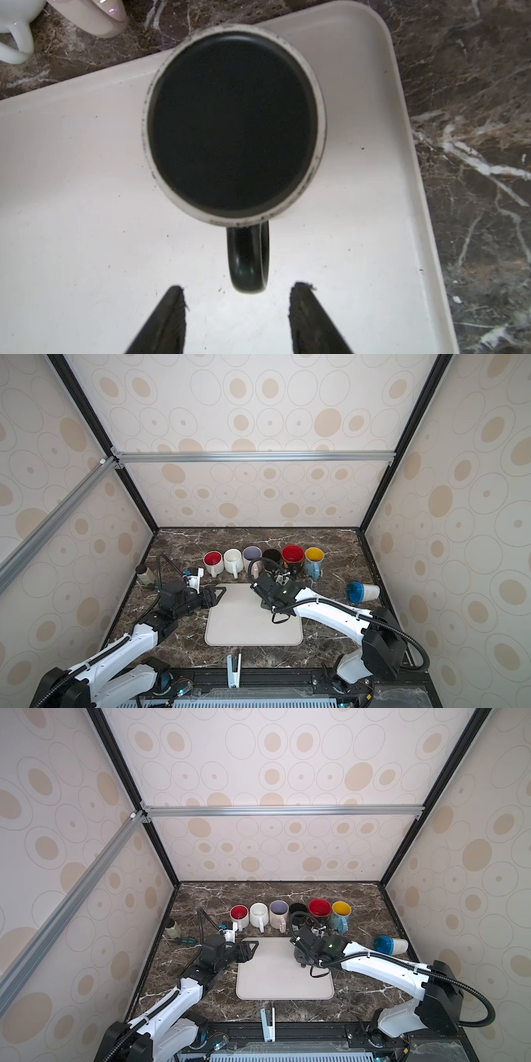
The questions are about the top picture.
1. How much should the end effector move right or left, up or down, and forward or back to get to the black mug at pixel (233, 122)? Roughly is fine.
It needs 0.00 m left, 0.05 m up and 0.04 m forward.
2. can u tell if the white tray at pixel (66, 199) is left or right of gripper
For the white tray at pixel (66, 199), it's left.
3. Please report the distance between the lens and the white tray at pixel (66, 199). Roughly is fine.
Somewhere near 0.23 m.
